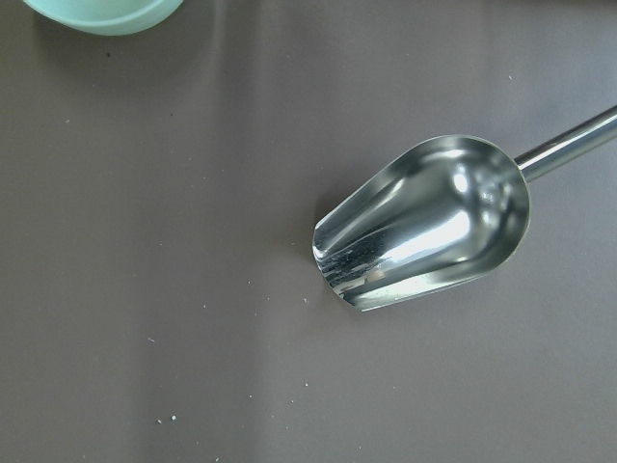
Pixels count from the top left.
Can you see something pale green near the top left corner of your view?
Yes, partly in view.
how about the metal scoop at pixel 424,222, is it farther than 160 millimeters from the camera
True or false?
true
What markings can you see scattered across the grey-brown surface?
Small pale specks or crumbs are scattered across it.
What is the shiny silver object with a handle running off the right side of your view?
It is a metal scoop.
